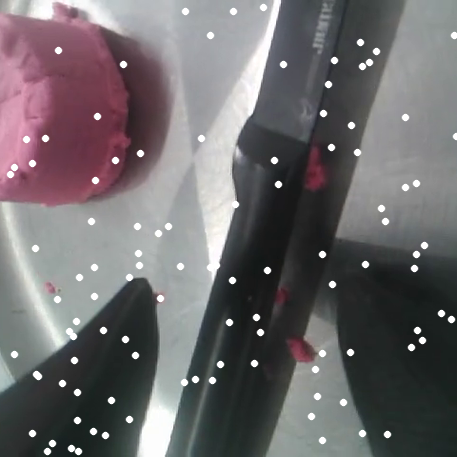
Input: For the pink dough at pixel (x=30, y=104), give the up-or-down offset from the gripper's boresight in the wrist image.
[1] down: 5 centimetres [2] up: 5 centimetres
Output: 2
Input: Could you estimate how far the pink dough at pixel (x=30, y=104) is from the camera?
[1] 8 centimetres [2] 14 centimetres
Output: 2
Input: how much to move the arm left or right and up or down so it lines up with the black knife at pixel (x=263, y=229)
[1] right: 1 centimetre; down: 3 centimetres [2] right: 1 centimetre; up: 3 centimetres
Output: 2
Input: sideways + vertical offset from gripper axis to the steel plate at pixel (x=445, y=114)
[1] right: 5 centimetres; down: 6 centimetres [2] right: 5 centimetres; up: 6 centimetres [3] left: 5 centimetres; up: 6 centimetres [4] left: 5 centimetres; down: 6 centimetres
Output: 2
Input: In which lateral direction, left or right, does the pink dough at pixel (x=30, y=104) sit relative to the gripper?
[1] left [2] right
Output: 1
